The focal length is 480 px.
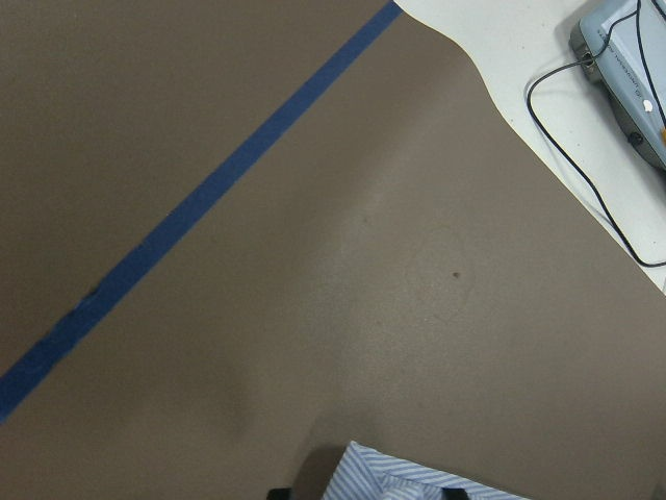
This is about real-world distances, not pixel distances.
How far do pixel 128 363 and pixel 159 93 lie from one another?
0.113m

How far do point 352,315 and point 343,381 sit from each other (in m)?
0.030

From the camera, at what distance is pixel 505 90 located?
19.46 inches

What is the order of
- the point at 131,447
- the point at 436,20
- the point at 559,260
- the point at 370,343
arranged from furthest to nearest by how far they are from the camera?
the point at 436,20 > the point at 559,260 > the point at 370,343 > the point at 131,447

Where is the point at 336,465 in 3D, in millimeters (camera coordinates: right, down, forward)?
(1, 88, 200)

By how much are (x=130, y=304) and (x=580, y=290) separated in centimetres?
25.9

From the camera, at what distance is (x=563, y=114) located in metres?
0.531

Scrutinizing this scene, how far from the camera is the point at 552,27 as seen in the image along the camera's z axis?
56.6cm

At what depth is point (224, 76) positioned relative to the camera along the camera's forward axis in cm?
22.4

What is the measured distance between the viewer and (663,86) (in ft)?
1.919

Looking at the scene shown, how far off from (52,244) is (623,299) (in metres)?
0.328

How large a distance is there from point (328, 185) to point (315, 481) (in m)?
0.131

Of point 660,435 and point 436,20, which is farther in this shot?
point 436,20

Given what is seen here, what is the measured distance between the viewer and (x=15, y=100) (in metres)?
0.180

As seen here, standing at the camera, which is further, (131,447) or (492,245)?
(492,245)

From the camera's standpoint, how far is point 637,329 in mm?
317

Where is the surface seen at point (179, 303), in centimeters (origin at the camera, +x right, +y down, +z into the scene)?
(-6.0, 2.0, 18.8)

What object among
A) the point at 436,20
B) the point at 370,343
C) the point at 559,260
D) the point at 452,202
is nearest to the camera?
the point at 370,343

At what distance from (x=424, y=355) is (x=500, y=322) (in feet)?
0.184

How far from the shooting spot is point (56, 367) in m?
0.164

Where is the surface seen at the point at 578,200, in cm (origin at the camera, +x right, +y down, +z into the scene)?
(16.3, -3.5, 32.4)

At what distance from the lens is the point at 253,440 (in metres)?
0.188

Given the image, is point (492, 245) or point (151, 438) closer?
point (151, 438)
